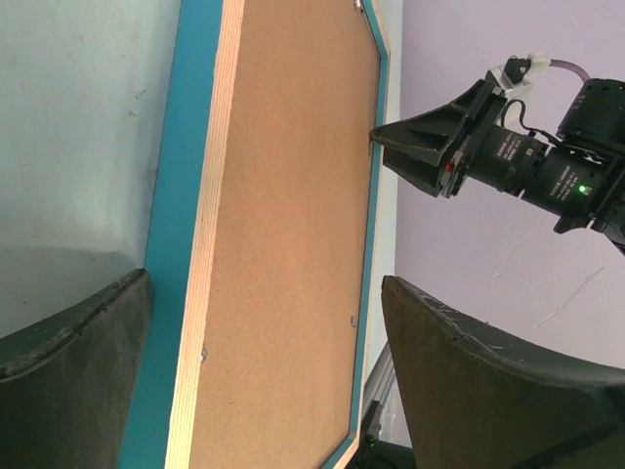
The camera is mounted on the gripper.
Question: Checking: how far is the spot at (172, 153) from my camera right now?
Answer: ~6.0 inches.

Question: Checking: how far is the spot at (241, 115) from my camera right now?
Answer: ~7.8 inches.

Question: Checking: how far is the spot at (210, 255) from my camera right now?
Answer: ~6.0 inches.

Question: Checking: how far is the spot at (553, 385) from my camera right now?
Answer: ~2.5 inches.

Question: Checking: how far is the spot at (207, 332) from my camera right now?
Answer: ~6.7 inches.

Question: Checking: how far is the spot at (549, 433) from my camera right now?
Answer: ~2.5 inches.

